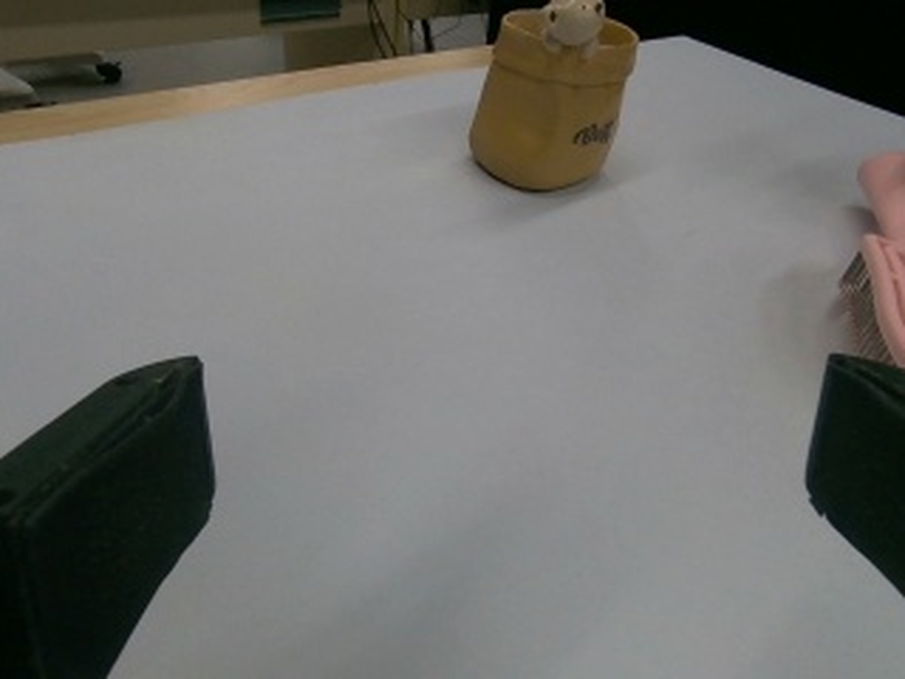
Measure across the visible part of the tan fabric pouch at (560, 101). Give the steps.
Real size ≈ 7.5 cm
Edges: (483, 80), (617, 118)
Apparent size = √((617 - 483)² + (118 - 80)²) = 139 px
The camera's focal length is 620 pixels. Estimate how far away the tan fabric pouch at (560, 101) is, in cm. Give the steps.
Depth = focal length · real size / apparent size = 620 · 7.5 / 139 = 33.5 cm
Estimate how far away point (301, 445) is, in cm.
19.6
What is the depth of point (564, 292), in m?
0.275
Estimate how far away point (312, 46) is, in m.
1.926
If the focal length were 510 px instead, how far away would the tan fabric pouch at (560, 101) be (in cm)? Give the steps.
Depth = focal length · real size / apparent size = 510 · 7.5 / 139 = 27.5 cm
